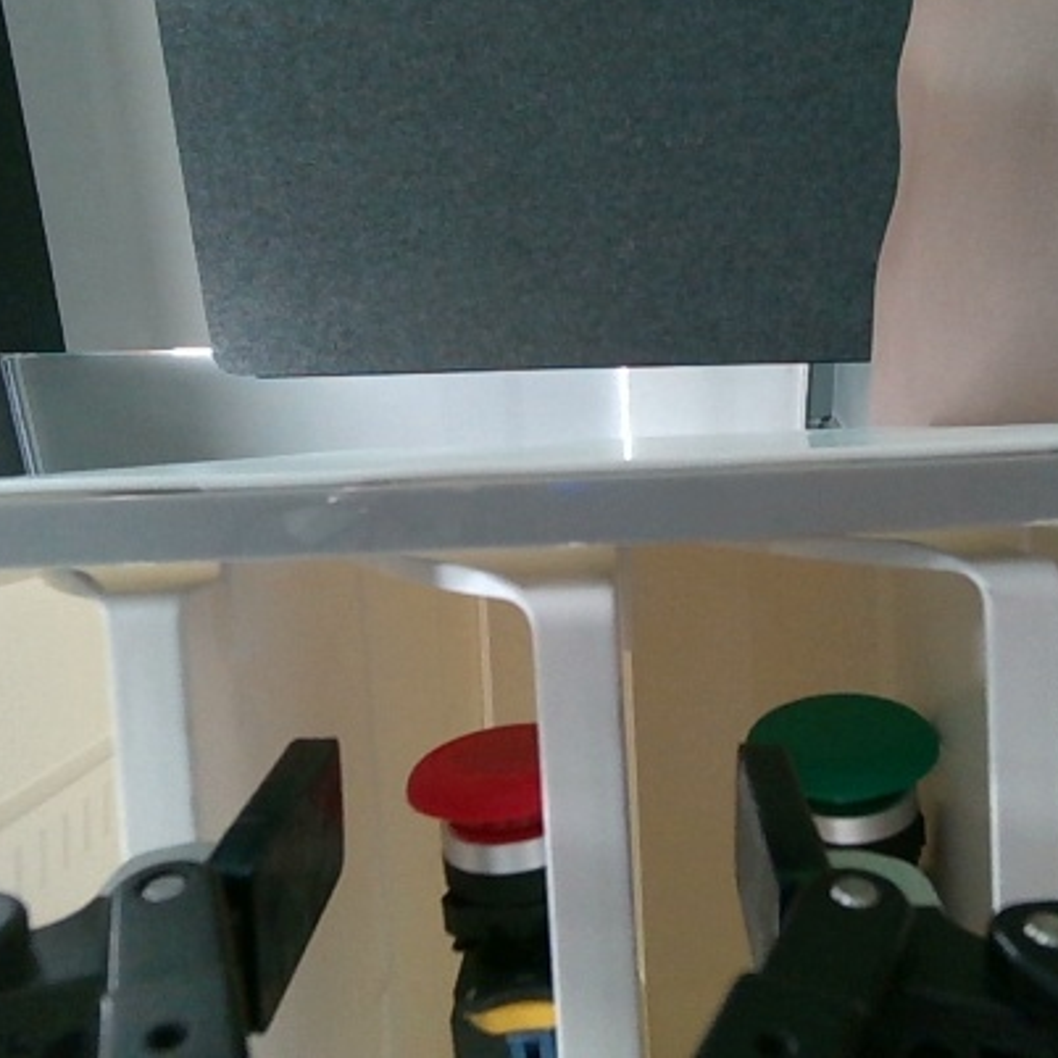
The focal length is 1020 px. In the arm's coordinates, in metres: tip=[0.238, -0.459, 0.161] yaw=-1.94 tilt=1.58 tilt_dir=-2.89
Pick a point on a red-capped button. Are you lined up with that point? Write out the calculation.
Red-capped button: at (475, 782)
Where the gripper would land if lowered straight down: (533, 823)
Offset right in the picture ≈ 0.019 m (measured in the arm's xy plane; from this camera angle, the point appears left of the landing spot)
Offset up in the picture ≈ -0.019 m (measured in the arm's xy plane; from this camera angle, the point appears above the landing spot)
Picture right, in the arm's axes = (cos(yaw), sin(yaw)) = (cos(-1.94), sin(-1.94)) = (-0.361, -0.933)
Picture up, in the arm's axes = (-sin(yaw), cos(yaw)) = (0.933, -0.361)
Move = offset right × picture right + offset up × picture up = 0.019 × (-0.361, -0.933) + (-0.019) × (0.933, -0.361) = (-0.025, -0.011) m
Target = tip + move = (0.238, -0.459) + (-0.025, -0.011) = (0.213, -0.470) m
Distance to move = √((-0.025)² + (-0.011)²) = 0.027 m
Lined up (within 0.02 m)? 0.027 ≥ 0.02, so no
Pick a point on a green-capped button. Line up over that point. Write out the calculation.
Green-capped button: at (861, 748)
Where the gripper would land if lowered straight down: (533, 823)
Offset right in the picture ≈ 0.029 m
Offset up in the picture ≈ -0.030 m (measured in the arm's xy plane; from this camera angle, the point appears above the landing spot)
Picture right, in the arm's axes = (cos(yaw), sin(yaw)) = (cos(-1.94), sin(-1.94)) = (-0.361, -0.933)
Picture up, in the arm's axes = (-sin(yaw), cos(yaw)) = (0.933, -0.361)
Move = offset right × picture right + offset up × picture up = 0.029 × (-0.361, -0.933) + (-0.030) × (0.933, -0.361) = (-0.038, -0.016) m
Target = tip + move = (0.238, -0.459) + (-0.038, -0.016) = (0.200, -0.475) m
Distance to move = √((-0.038)² + (-0.016)²) = 0.041 m
Lined up already (within 0.02 m)? 0.041 ≥ 0.02, so no
